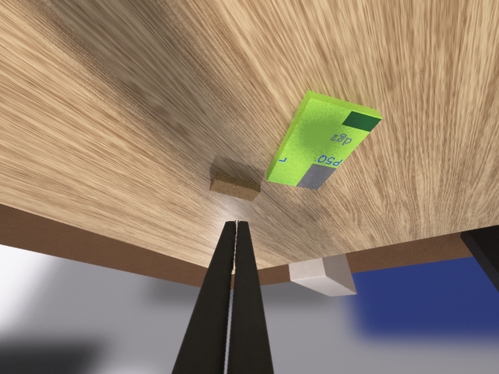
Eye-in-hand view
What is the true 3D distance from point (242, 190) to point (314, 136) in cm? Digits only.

11.1

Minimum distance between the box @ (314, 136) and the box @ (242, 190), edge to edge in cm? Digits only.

2.4

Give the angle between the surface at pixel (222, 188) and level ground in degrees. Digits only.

0

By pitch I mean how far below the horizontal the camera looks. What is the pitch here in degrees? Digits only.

38

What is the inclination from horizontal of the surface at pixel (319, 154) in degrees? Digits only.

0

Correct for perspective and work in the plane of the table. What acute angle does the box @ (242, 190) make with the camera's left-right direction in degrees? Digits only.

25

